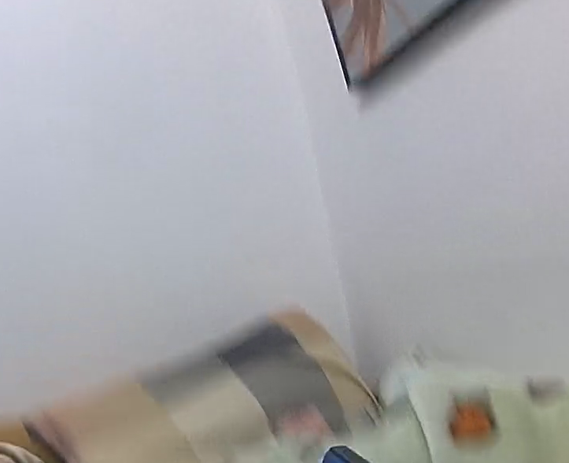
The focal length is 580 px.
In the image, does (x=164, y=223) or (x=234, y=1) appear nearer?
(x=164, y=223)

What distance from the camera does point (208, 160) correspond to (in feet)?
4.630

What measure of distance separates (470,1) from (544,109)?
0.701ft

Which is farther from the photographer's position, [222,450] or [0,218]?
[0,218]

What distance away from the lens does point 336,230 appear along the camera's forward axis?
1467 millimetres

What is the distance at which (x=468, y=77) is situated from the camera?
0.887 meters

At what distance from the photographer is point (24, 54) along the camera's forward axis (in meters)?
1.316

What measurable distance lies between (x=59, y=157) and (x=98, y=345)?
453 millimetres

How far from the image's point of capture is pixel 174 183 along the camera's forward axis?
54.21 inches

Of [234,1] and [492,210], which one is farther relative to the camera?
[234,1]

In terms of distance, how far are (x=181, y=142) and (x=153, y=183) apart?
0.124 metres

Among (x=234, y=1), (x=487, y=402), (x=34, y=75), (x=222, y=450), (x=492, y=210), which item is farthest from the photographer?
(x=234, y=1)

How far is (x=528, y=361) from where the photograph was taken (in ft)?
2.784

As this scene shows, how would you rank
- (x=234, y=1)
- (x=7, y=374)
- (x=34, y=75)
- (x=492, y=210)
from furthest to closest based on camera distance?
(x=234, y=1), (x=34, y=75), (x=7, y=374), (x=492, y=210)

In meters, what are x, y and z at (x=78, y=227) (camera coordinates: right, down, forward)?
(-0.472, -0.016, 1.294)

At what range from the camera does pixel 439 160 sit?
1009 mm

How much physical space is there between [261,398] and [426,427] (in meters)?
0.650

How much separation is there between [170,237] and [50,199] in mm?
296

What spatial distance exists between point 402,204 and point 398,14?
14.57 inches

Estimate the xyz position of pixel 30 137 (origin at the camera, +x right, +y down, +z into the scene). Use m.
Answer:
(-0.593, -0.238, 1.292)

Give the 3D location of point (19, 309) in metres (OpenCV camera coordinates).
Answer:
(-0.599, 0.168, 1.225)

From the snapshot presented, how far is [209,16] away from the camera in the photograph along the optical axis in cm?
146.8

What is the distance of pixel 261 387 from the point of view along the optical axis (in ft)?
3.822
